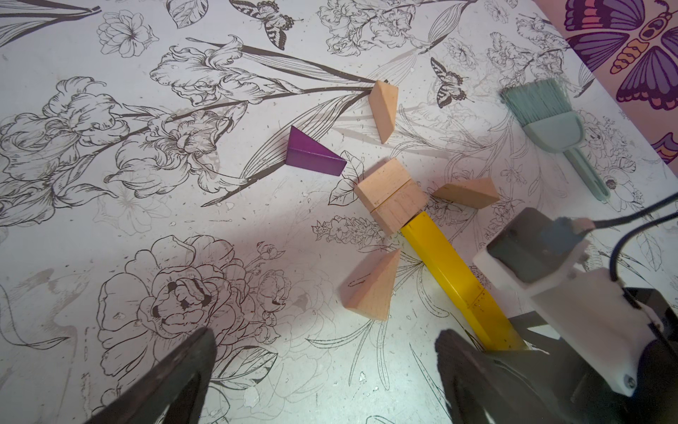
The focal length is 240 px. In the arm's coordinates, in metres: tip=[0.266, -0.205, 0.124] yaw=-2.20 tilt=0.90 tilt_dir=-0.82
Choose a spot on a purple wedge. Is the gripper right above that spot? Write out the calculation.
Purple wedge: at (311, 154)
Where the gripper would land: (296, 329)
Error right in the picture ≈ 0.004 m
Error up in the picture ≈ 0.141 m
Picture right, in the arm's axes = (cos(yaw), sin(yaw)) = (cos(-2.20), sin(-2.20)) = (-0.589, -0.808)
Picture up, in the arm's axes = (-sin(yaw), cos(yaw)) = (0.808, -0.589)
Move = error right * picture right + error up * picture up = 0.004 * (-0.589, -0.808) + 0.141 * (0.808, -0.589) = (0.112, -0.086) m
New position = tip + move = (0.266, -0.205) + (0.112, -0.086) = (0.378, -0.291) m
Length of the move = sqrt(0.112^2 + (-0.086)^2) = 0.141 m
Lined up (within 0.02 m)? 0.141 >= 0.02, so no
